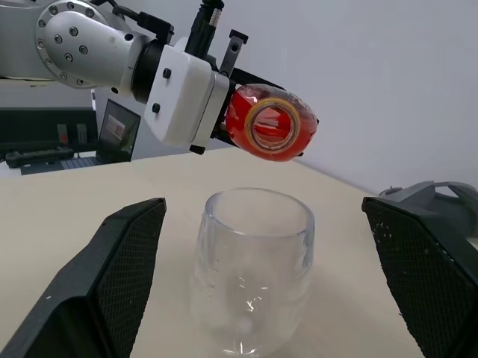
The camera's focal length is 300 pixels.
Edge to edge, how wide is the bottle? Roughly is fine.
2 in
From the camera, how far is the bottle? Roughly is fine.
7 in
